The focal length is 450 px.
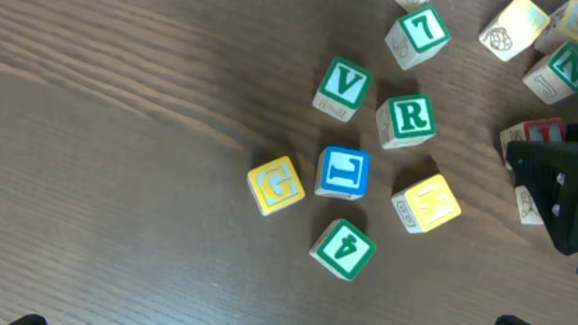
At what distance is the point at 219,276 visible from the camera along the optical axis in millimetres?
312

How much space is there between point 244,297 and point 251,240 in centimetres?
4.0

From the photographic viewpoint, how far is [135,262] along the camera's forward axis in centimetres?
30.8

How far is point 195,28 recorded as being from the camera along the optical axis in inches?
13.63

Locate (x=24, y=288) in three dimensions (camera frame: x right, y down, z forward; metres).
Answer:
(-0.183, 0.086, 0.297)

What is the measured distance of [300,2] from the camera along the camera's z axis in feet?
1.177

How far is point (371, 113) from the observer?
1.139ft

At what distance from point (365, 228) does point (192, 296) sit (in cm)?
13.2

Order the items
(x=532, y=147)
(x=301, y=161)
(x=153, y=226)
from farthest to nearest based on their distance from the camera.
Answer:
(x=301, y=161) → (x=153, y=226) → (x=532, y=147)

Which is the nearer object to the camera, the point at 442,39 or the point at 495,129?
the point at 442,39

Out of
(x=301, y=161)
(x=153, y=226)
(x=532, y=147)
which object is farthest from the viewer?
(x=301, y=161)

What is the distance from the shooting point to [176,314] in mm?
305

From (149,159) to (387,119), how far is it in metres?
0.172

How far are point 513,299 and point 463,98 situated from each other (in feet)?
0.502

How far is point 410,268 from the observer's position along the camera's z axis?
0.327 m

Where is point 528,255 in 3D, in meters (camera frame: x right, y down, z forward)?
(0.176, 0.069, 0.338)

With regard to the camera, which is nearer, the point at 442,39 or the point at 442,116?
the point at 442,39

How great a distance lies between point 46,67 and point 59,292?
164mm

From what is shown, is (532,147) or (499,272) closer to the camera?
(532,147)

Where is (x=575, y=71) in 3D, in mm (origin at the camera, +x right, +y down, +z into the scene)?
(205, -64, 336)

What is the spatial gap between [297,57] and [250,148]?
0.260 ft

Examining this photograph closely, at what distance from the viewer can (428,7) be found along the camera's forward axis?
334mm

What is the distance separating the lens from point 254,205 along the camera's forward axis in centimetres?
32.5
